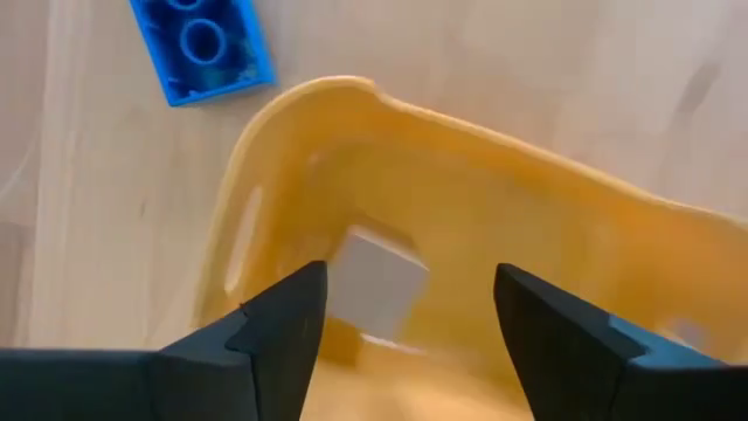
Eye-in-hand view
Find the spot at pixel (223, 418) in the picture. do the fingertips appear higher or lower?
Higher

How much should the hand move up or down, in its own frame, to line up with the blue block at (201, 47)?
Up 65 mm

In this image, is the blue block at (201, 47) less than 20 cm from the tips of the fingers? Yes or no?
Yes

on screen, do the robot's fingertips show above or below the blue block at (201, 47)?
Below

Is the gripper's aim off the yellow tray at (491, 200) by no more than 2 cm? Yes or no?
No

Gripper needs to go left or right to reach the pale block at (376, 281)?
Left

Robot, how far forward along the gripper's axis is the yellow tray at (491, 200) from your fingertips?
54 mm

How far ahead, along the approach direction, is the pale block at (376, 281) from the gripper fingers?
22 mm

